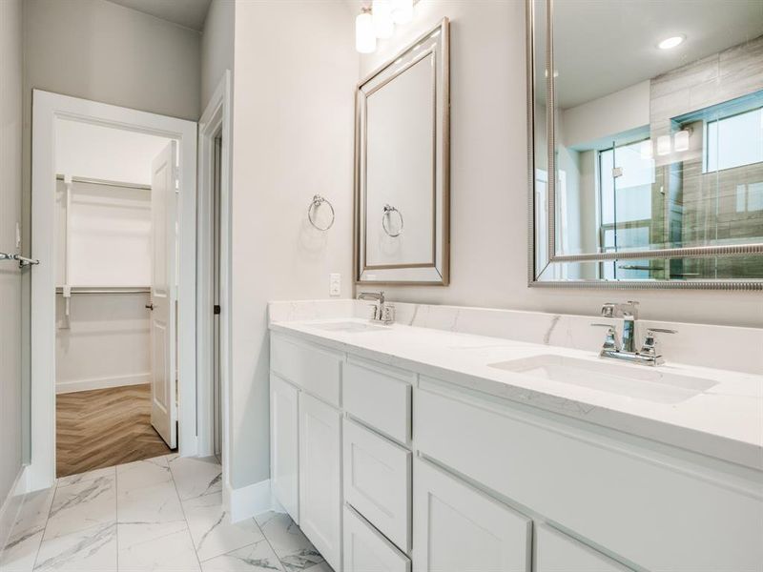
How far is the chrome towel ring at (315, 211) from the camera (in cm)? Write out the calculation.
Edges: (320, 195), (320, 231)
Physical size ≈ 17.8 cm
Apparent size = 231 − 195 = 36 px
Focal length ≈ 410 px
Distance from the camera = focal length × physical size / apparent size = 410 × 17.8 / 36 = 202.7 cm
